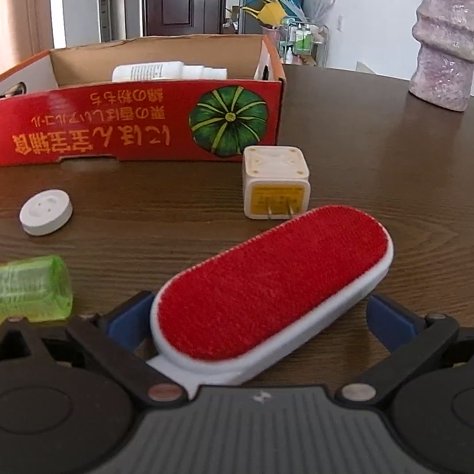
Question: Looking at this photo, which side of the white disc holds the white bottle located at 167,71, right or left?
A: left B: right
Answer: B

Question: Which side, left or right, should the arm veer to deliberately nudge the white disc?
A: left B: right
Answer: A

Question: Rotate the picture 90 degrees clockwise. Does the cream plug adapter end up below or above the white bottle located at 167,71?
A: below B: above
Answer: A

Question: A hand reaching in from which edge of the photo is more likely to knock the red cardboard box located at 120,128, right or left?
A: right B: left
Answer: B

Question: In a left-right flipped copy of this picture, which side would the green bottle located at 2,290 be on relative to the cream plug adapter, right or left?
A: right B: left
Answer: A

